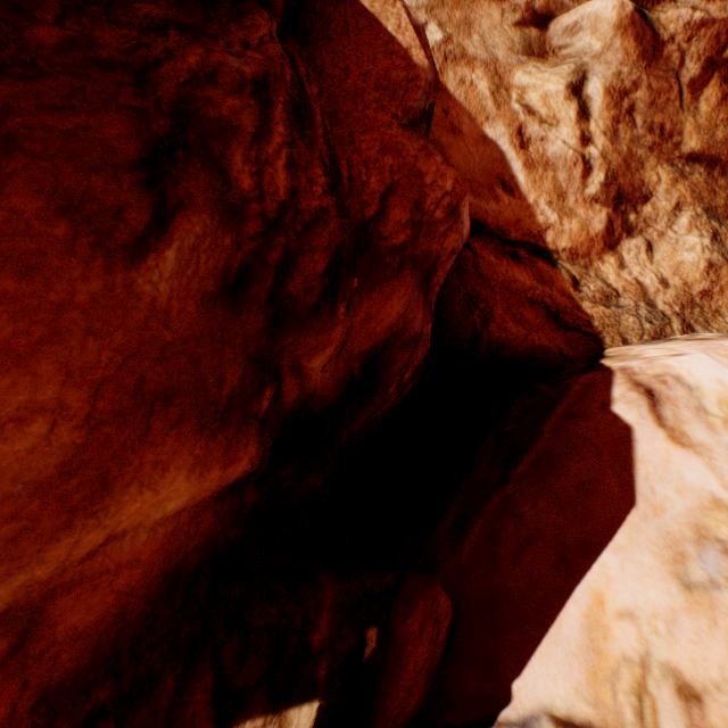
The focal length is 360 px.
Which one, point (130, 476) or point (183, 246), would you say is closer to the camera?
point (130, 476)

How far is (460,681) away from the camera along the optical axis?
11.6 feet

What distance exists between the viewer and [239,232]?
113 inches

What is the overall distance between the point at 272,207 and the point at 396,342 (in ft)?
7.14

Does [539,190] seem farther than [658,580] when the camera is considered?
Yes

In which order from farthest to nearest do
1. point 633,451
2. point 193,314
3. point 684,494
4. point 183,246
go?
point 633,451 > point 684,494 > point 193,314 > point 183,246

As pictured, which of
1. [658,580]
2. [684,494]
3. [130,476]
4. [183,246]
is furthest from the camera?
[684,494]

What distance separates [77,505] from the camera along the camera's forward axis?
6.35 feet

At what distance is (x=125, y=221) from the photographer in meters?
2.00

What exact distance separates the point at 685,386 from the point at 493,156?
18.3 feet

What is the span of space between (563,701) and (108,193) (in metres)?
5.22

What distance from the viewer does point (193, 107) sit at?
265cm

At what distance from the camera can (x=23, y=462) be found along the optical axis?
1718 mm

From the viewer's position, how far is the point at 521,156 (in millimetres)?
7578

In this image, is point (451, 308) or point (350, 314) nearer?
point (350, 314)

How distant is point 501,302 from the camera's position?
7426 millimetres

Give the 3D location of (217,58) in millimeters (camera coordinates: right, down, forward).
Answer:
(-1101, -2301, 2742)

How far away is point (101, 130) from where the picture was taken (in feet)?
6.68

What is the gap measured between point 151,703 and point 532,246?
867 centimetres

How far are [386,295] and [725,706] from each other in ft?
15.5

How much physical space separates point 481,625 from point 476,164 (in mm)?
7983

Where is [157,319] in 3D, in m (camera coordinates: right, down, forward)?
(-1.29, -0.28, 2.27)

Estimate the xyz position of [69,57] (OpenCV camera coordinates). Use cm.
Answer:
(-176, -184, 218)
